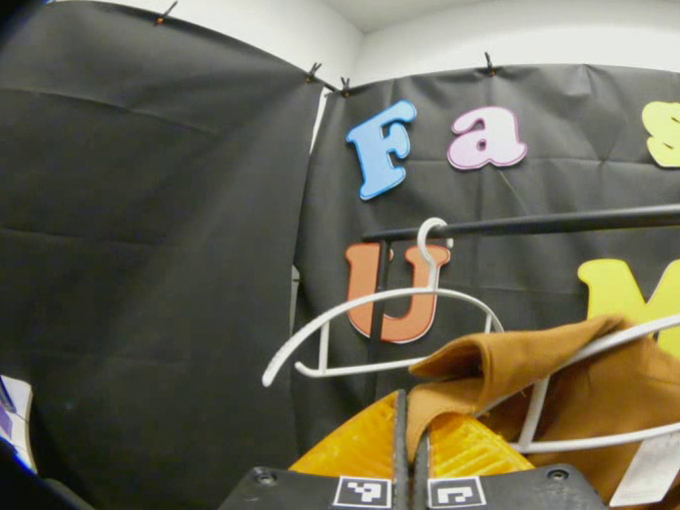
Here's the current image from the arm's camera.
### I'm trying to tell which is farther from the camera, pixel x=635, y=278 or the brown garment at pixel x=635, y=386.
Pixel x=635, y=278.

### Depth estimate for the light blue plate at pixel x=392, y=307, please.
No light blue plate in view, so I can't say.

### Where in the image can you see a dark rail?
x=575, y=220

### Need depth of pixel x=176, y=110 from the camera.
665 mm.

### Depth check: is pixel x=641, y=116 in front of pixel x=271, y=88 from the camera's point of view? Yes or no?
Yes.

